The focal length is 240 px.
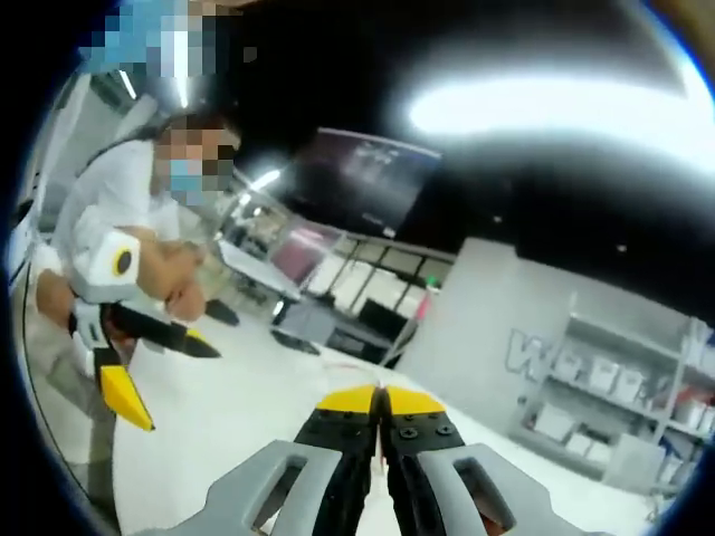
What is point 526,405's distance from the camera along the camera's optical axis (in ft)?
6.135

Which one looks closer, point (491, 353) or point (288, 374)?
point (288, 374)

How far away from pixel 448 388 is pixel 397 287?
2.351 meters

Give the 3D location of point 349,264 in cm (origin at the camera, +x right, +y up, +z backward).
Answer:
(-53.4, 29.8, -547.6)

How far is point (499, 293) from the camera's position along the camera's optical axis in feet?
8.721

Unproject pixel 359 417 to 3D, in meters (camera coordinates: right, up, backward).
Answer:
(-0.005, -0.052, -0.078)

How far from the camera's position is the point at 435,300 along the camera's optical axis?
10.029 ft

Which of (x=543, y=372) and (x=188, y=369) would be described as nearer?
(x=188, y=369)

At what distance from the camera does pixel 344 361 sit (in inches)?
33.07

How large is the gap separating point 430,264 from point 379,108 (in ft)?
9.579

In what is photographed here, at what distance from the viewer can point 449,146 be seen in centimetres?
220.3

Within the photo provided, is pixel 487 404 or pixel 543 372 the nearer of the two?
pixel 543 372

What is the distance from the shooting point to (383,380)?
0.867 meters

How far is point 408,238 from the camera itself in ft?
14.618

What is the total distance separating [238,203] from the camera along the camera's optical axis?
16.926 ft

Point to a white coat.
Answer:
[106,228]

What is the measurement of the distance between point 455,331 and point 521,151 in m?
2.165

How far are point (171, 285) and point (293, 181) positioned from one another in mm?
661
